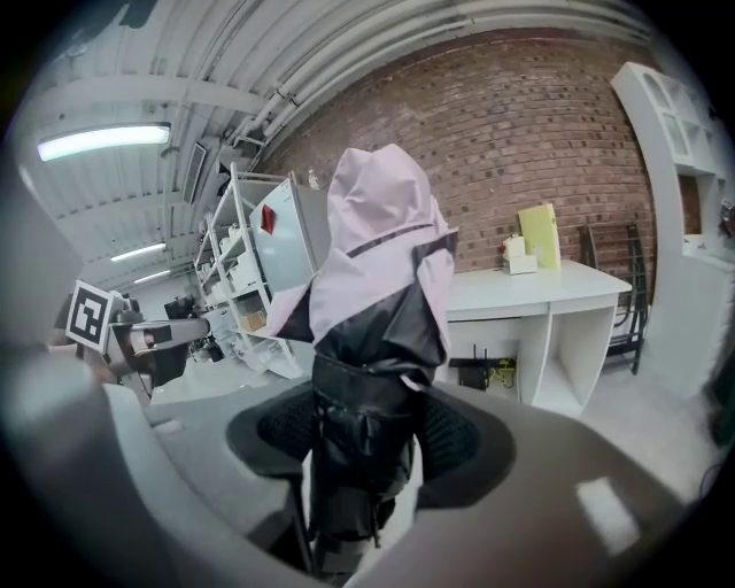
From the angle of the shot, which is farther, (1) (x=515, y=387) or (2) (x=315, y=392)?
(1) (x=515, y=387)

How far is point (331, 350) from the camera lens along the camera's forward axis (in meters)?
0.087

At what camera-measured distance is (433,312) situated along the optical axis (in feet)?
0.254

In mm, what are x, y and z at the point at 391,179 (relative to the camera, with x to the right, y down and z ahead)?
(12, -60, 82)

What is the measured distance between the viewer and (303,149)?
4.501 feet

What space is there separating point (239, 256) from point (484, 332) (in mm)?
1951

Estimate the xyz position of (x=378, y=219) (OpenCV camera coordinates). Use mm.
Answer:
(6, -40, 91)

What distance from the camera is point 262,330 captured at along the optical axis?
1.473 metres

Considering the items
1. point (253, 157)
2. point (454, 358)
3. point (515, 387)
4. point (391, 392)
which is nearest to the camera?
point (391, 392)

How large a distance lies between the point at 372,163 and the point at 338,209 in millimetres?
32

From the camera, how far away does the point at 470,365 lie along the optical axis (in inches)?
44.65

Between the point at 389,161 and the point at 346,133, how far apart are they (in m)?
1.642

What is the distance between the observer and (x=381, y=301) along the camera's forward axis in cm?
7.8

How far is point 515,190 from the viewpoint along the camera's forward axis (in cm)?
75.2

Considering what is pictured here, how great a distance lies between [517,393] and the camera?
0.767 metres

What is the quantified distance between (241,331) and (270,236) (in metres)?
1.407

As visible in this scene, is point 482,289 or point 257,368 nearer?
point 482,289

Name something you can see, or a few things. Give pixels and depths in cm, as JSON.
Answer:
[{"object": "umbrella", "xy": [385, 252], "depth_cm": 8.4}]
